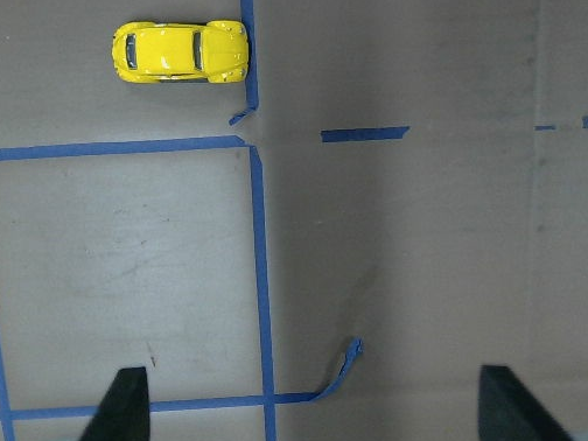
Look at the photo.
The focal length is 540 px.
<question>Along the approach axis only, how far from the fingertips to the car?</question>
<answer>262mm</answer>
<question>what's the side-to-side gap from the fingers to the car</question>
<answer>106mm to the left</answer>
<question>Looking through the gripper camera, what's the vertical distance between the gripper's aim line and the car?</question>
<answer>125mm up</answer>
